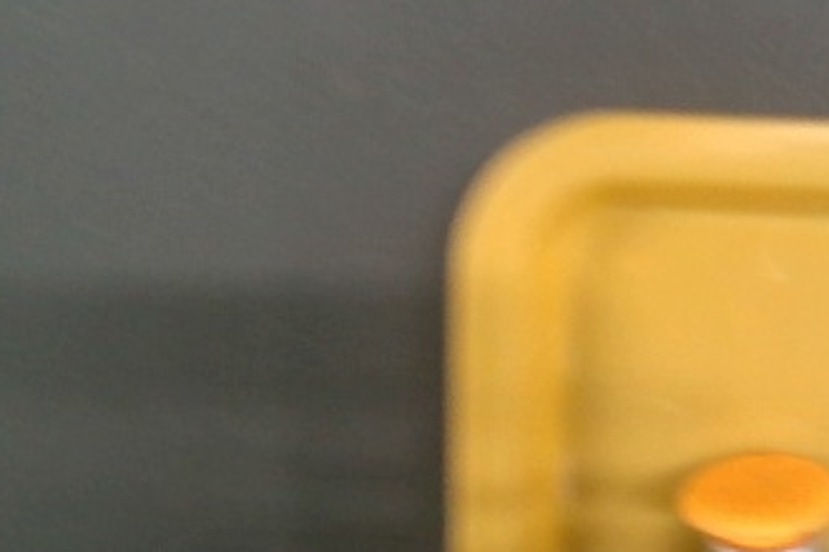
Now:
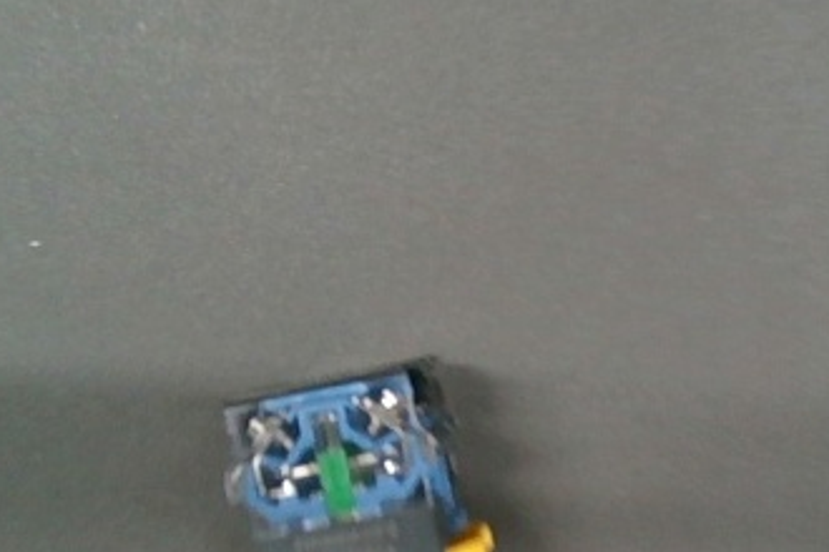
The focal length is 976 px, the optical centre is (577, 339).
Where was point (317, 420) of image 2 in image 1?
out of view
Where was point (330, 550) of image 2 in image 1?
out of view
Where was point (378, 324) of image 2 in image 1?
out of view
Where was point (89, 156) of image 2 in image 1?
out of view
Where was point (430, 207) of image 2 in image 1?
out of view
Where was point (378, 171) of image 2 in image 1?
out of view
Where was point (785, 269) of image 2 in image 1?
out of view
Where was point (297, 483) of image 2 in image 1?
out of view
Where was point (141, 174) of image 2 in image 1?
out of view
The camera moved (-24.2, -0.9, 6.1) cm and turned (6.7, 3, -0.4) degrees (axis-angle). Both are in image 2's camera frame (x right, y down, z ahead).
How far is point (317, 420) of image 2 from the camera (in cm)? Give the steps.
Same point in image 1: out of view, so can't triangulate
Estimated depth ≈ 17.3 cm
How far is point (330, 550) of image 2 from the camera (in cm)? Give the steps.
Same point in image 1: out of view, so can't triangulate
Estimated depth ≈ 17.2 cm
